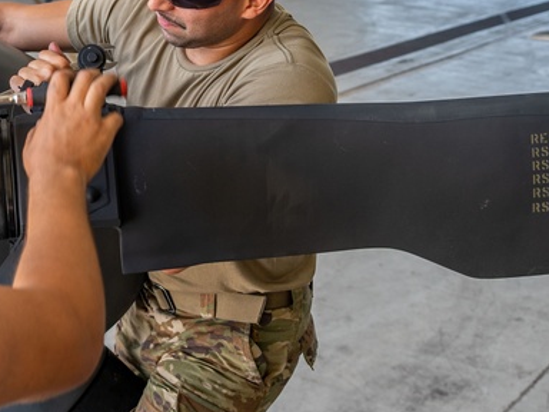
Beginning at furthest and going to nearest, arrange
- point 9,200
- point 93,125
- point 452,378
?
point 452,378, point 9,200, point 93,125

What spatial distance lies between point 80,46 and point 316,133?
1137 millimetres

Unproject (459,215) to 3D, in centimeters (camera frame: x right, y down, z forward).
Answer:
(30, 1, 176)

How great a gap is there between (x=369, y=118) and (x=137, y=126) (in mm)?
375

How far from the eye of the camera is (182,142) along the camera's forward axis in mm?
1684

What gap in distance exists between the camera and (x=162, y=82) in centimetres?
247

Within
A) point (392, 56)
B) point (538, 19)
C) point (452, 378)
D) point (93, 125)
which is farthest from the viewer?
point (538, 19)

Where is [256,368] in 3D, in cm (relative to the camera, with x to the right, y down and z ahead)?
(-4, 34, 226)

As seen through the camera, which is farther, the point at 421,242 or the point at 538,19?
the point at 538,19

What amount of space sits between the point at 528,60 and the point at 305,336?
10.0 meters

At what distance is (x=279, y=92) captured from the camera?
81.8 inches

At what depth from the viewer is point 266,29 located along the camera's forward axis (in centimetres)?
240

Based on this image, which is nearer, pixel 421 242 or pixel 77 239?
pixel 77 239

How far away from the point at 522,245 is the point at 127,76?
3.73 feet

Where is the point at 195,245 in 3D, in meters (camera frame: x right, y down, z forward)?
(-0.13, 0.07, 1.75)

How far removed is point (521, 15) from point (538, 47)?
2469mm

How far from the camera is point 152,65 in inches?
98.3

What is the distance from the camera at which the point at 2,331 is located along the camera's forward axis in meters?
1.16

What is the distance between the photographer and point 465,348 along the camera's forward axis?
17.1ft

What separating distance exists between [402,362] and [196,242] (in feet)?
11.1

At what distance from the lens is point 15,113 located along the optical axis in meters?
1.73

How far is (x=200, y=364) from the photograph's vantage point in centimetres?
221

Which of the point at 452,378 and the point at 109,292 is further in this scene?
the point at 452,378
